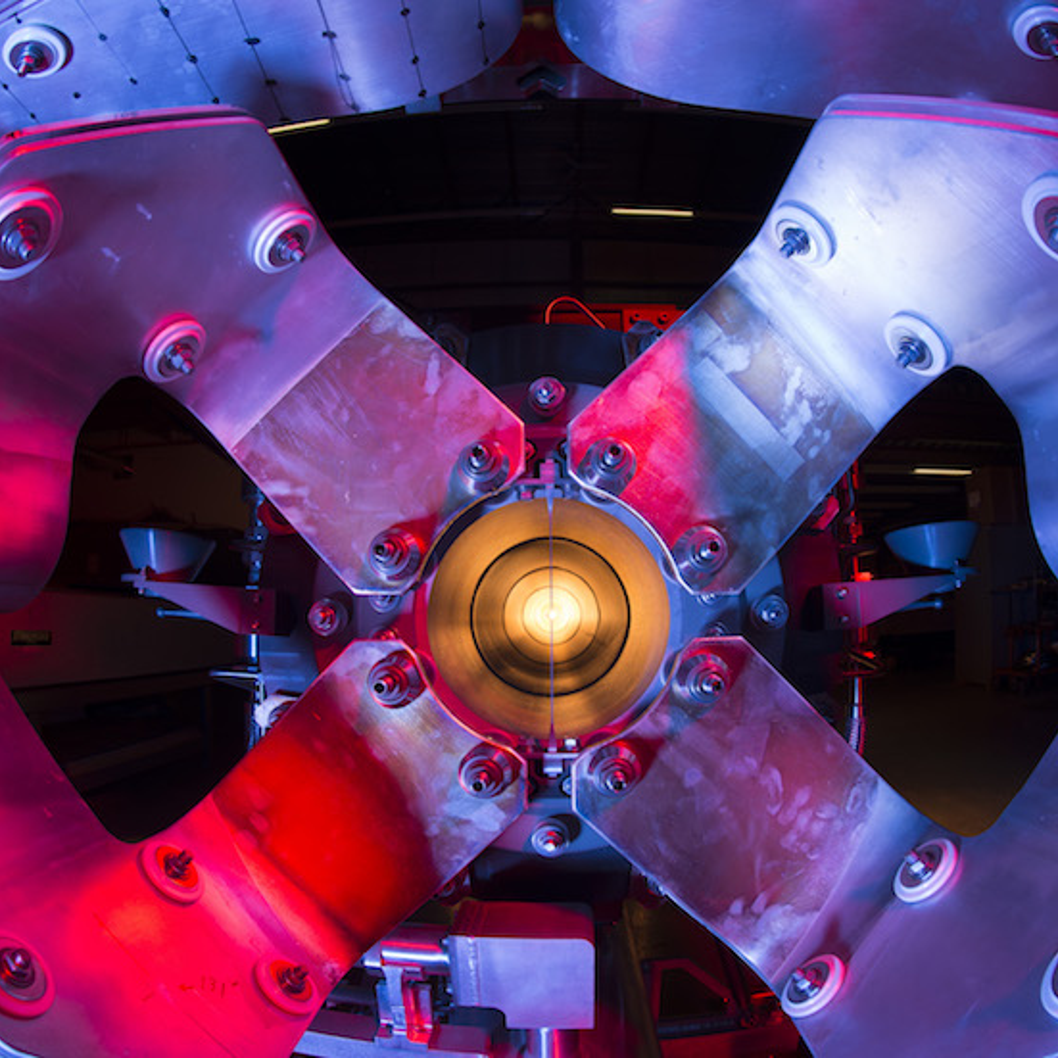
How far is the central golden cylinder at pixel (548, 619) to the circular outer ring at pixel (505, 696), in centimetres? ~7.7 cm
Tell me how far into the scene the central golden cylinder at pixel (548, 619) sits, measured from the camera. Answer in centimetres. ~79.9 cm
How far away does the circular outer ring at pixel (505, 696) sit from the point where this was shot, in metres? ~0.756 m
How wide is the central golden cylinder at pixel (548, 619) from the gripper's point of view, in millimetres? ~185 mm
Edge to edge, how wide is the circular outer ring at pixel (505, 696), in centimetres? ~18.8 cm
